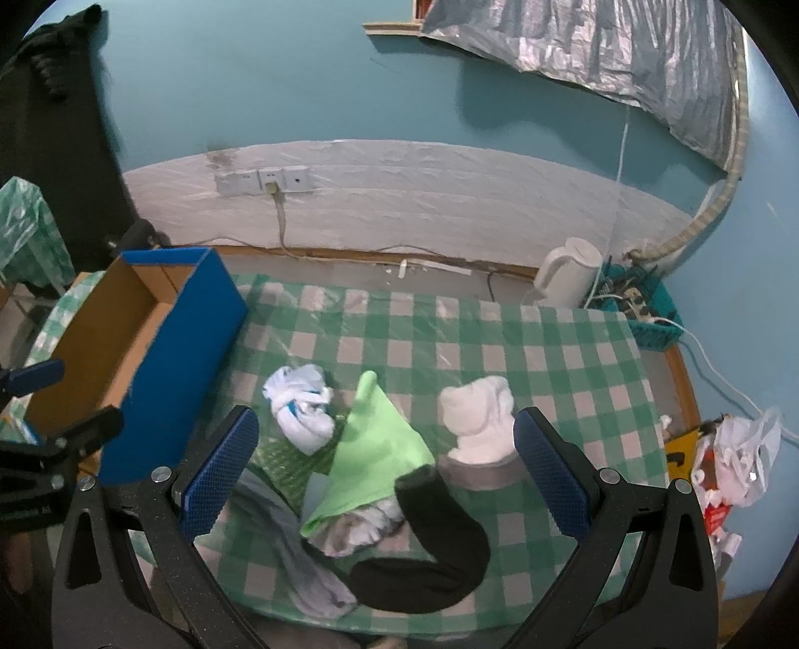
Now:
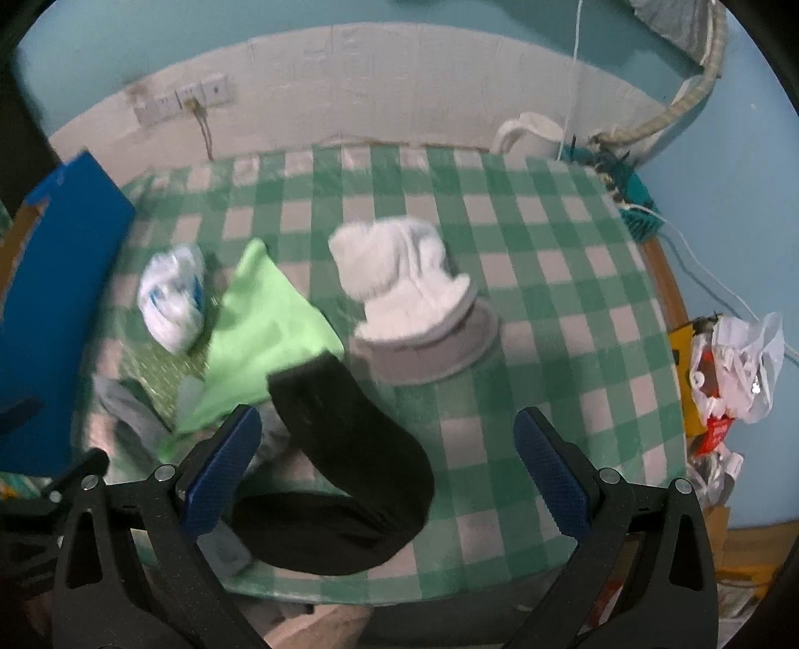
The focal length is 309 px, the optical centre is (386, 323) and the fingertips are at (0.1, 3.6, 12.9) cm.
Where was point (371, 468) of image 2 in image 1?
[455, 542]
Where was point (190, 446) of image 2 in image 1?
[324, 526]
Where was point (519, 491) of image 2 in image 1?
[545, 561]
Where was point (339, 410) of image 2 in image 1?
[440, 506]
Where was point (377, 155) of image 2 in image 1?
[463, 308]
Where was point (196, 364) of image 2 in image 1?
[320, 463]
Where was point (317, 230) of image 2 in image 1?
[416, 369]
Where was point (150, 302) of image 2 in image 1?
[287, 411]
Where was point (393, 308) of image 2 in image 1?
[480, 443]
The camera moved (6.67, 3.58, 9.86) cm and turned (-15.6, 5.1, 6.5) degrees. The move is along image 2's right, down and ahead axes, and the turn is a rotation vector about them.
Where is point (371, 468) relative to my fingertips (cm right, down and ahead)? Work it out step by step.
Match in image 1: (455, 542)
Lens distortion: too large to triangulate
Depth ≈ 17.0 cm
Right of the camera ≈ -0.9 cm
Down from the camera ≈ 8.6 cm
From the fingertips = (right, down, depth) - fingertips = (-0.9, 8.6, 17.0) - (0.1, 3.6, 12.9) = (-1.0, 5.0, 4.1) cm
Would closing now pinch that exact spot? no
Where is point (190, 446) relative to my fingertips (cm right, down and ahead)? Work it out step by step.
Match in image 1: (324, 526)
Lens distortion: too large to triangulate
Depth ≈ 14.6 cm
Right of the camera ≈ -11.7 cm
Down from the camera ≈ 7.3 cm
From the fingertips = (right, down, depth) - fingertips = (-11.7, 7.3, 14.6) - (0.1, 3.6, 12.9) = (-11.8, 3.7, 1.7) cm
Would closing now pinch that exact spot? no
